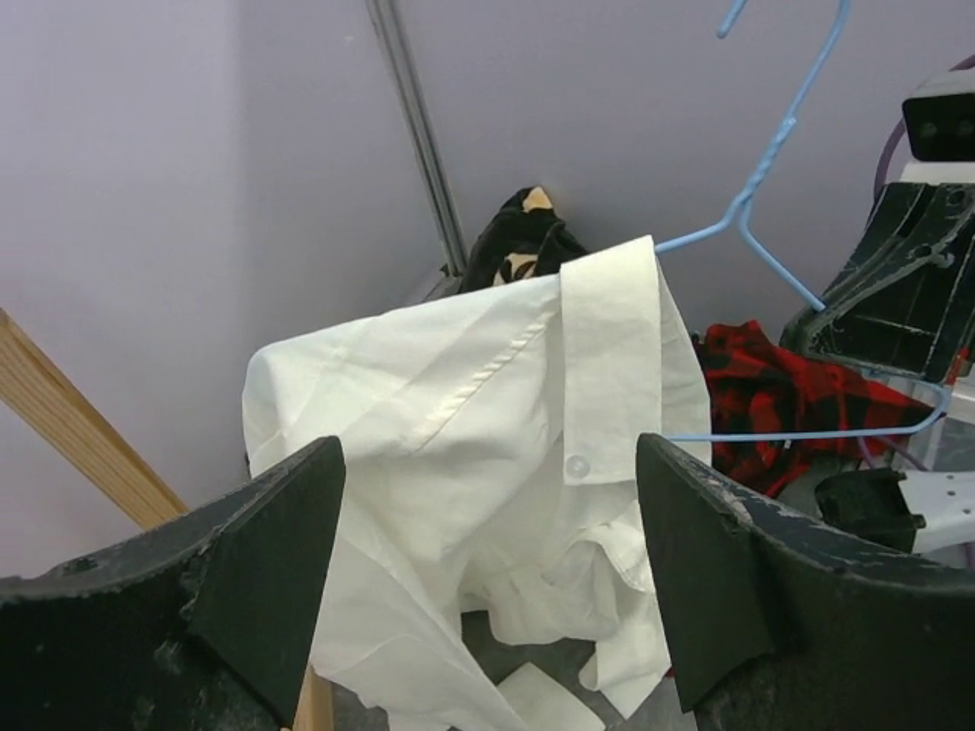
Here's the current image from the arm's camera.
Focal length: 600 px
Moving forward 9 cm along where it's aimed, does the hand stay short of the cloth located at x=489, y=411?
Nope
